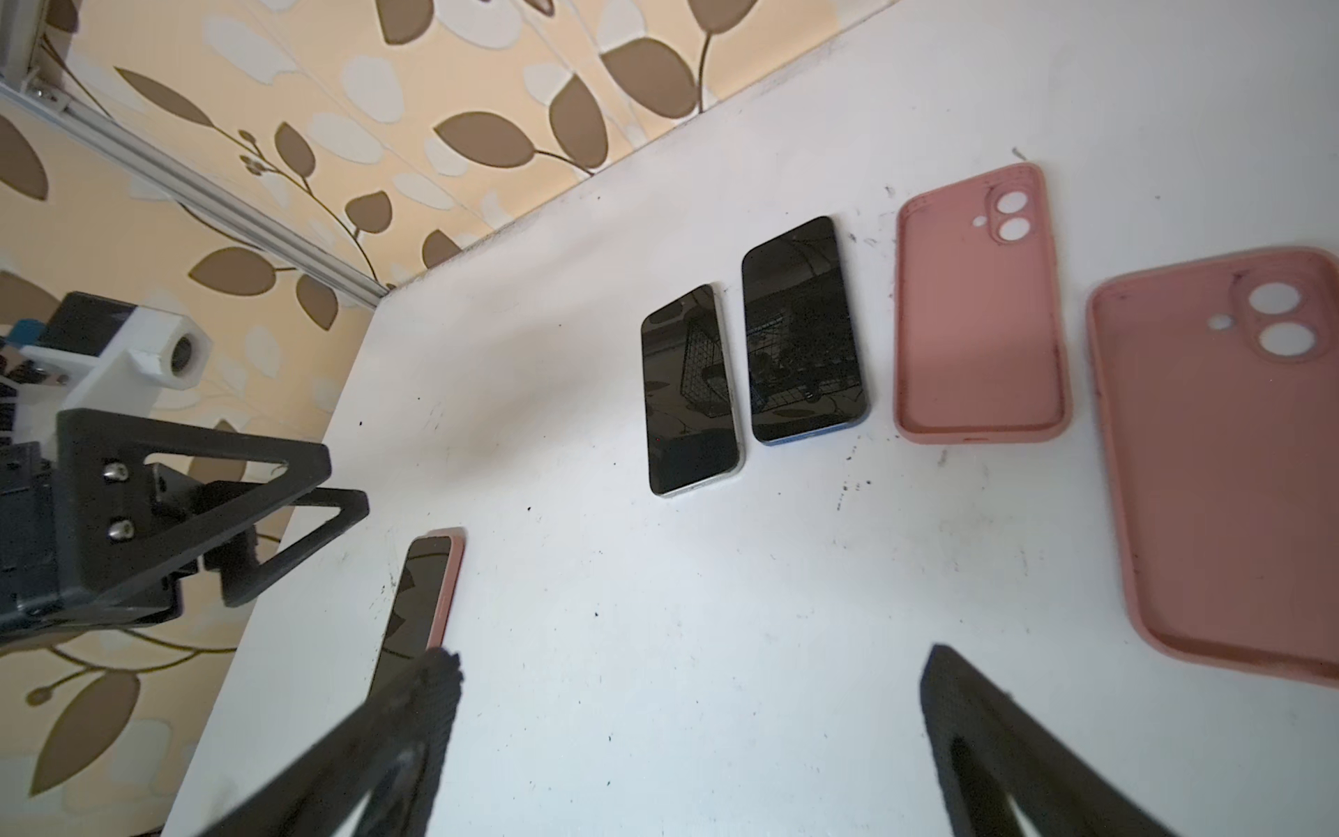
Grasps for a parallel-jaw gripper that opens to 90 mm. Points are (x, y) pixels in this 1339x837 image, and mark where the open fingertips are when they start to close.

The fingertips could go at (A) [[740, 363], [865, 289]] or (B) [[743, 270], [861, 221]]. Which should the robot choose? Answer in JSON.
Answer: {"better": "A", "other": "off_balance"}

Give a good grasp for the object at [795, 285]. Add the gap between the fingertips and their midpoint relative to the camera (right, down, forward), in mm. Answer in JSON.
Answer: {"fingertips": [[737, 349], [870, 303]], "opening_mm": 90, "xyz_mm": [74, -49, 309]}

